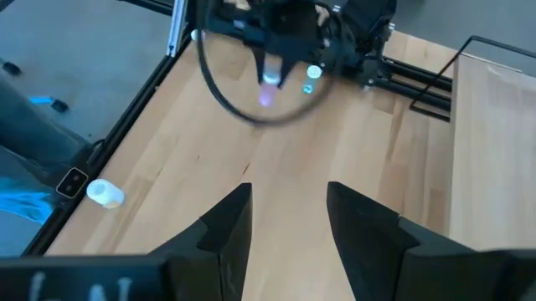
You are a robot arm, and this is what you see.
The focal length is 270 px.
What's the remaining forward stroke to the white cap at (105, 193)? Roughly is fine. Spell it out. twenty-six centimetres
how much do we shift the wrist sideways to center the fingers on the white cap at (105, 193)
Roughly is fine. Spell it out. twenty-six centimetres to the left
